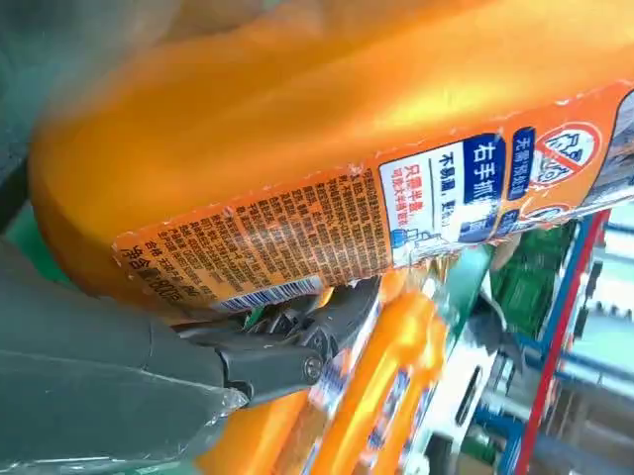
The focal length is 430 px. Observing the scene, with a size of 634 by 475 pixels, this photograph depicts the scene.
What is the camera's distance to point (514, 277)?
2.66 metres

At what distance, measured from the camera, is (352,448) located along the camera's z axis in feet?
1.26

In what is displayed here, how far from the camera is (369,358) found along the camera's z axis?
416 millimetres

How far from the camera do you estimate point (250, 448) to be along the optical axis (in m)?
0.27

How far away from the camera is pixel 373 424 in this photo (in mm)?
407

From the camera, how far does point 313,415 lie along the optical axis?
0.30 m

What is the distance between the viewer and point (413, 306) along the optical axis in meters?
0.46

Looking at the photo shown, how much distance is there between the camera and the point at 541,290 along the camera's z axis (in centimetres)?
257.4

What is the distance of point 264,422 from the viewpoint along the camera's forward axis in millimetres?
273
